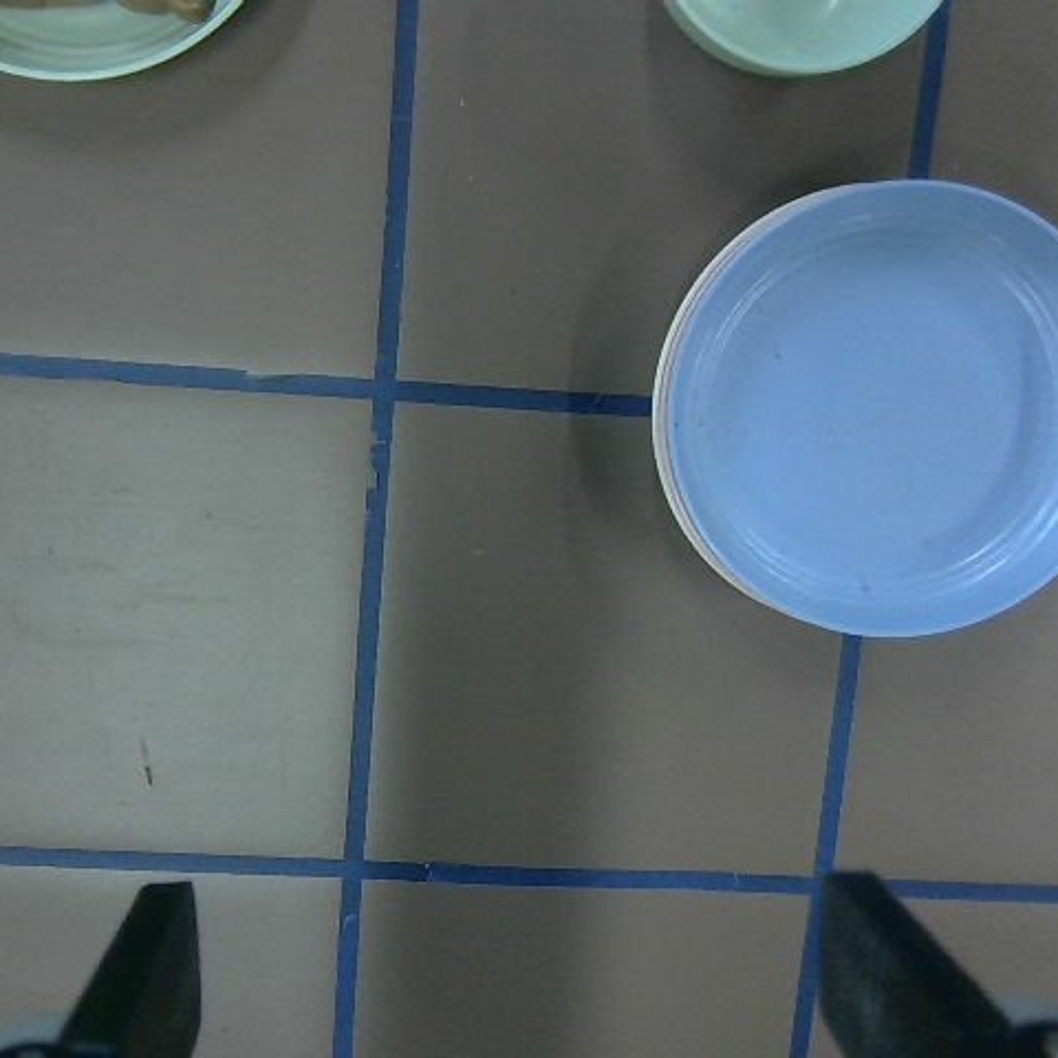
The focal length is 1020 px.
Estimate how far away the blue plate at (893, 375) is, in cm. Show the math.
Physical size ≈ 20.4 cm
Edge pixels: (889, 181), (889, 633)
Size in pixels = 633 - 181 = 452 px
Depth = focal length × physical size / size in pixels = 1020 × 20.4 / 452 = 46.0 cm
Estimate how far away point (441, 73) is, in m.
0.46
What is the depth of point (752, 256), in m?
0.46
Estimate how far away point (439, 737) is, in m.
0.51
